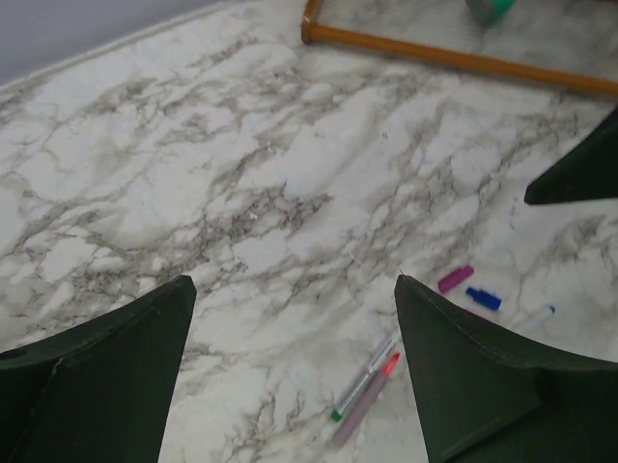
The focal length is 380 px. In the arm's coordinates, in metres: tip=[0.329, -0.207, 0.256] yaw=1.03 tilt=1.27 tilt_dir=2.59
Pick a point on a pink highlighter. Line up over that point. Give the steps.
Pink highlighter: pixel (460, 274)
Spot straight below the gripper: (299, 351)
Gap right in the picture ~ 0.165 m
Gap up in the picture ~ 0.075 m
Picture right, in the arm's axes = (cos(yaw), sin(yaw)) = (cos(1.03), sin(1.03)) = (0.515, 0.857)
Picture up, in the arm's axes = (-sin(yaw), cos(yaw)) = (-0.857, 0.515)
Move = gap right * picture right + gap up * picture up = 0.165 * (0.515, 0.857) + 0.075 * (-0.857, 0.515) = (0.021, 0.180) m
Target = tip + move = (0.329, -0.207) + (0.021, 0.180) = (0.350, -0.027) m
Distance to move = sqrt(0.021**2 + 0.180**2) = 0.181 m
Lined up before the move (within 0.02 m)? 0.181 >= 0.02, so no
